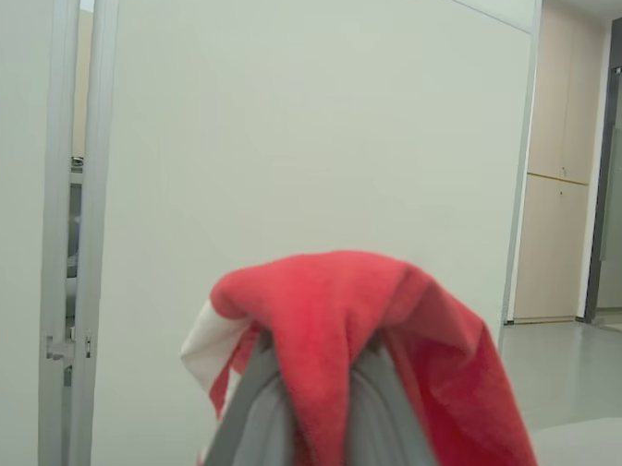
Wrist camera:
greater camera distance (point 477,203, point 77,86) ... Point 477,203
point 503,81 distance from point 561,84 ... 303.2 cm
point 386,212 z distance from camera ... 99.5 cm
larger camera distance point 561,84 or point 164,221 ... Point 561,84
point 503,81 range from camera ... 115.2 cm
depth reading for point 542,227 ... 360.7 cm
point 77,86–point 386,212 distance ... 63.4 cm
